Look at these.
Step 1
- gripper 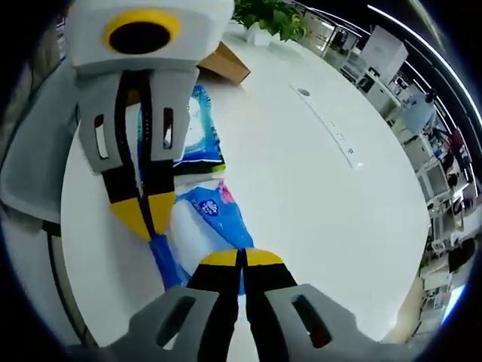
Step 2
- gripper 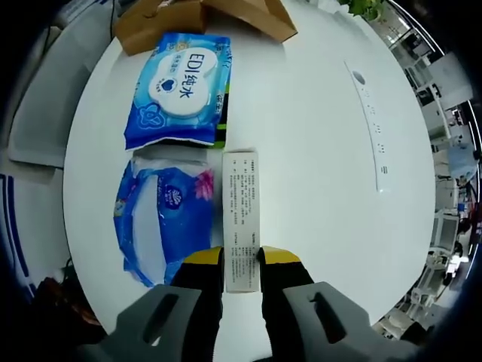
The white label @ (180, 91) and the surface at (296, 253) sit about 238 mm from each other.
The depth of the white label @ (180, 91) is 144 mm.
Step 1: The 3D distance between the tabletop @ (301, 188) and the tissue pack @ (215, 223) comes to 151 mm.
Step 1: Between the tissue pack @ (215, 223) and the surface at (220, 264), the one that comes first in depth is the surface at (220, 264).
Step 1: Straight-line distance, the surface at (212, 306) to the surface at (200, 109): 238 mm.
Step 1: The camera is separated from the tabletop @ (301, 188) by 232 mm.
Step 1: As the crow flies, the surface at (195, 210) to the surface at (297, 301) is 112 mm.
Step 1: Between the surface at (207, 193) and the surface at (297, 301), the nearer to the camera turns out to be the surface at (297, 301).
